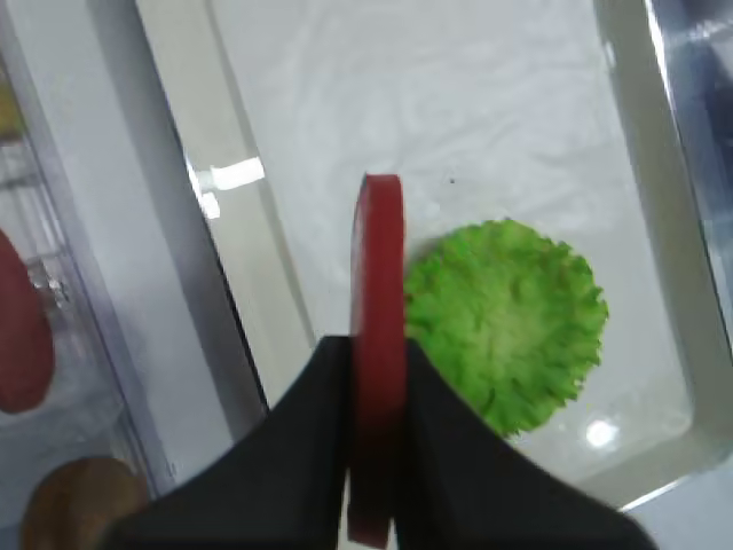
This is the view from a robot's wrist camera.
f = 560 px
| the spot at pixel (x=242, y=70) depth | 27 centimeters. |
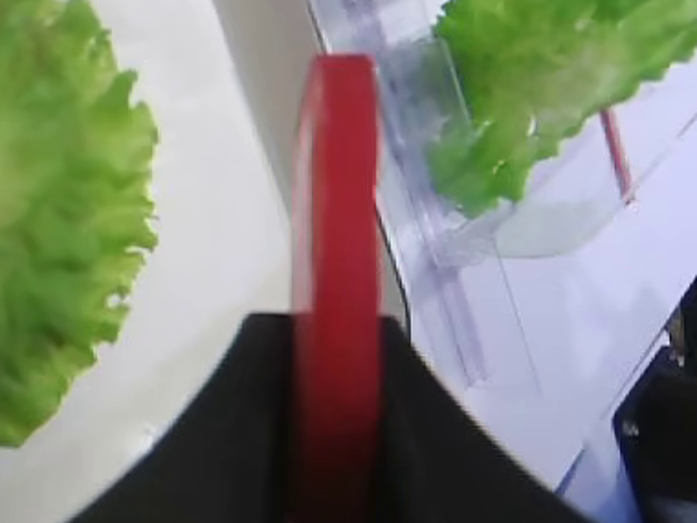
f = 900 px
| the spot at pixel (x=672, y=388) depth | 52 centimeters. |
